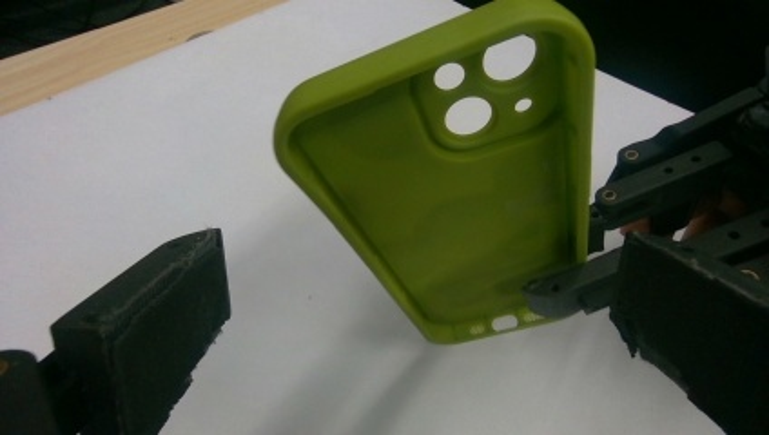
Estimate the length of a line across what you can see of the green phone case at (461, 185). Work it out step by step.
Physical size ≈ 8.4 cm
Edge pixels: (342, 235), (592, 131)
Size in pixels = sqrt((592 - 342)^2 + (235 - 131)^2) = 271 px
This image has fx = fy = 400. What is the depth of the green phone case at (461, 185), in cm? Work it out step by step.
Depth = focal length * physical size / size in pixels = 400 * 8.4 / 271 = 12.4 cm
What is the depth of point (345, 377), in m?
0.198
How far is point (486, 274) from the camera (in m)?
0.168
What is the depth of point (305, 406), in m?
0.187
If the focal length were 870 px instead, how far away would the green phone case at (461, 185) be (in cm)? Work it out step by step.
Depth = focal length * physical size / size in pixels = 870 * 8.4 / 271 = 27.0 cm
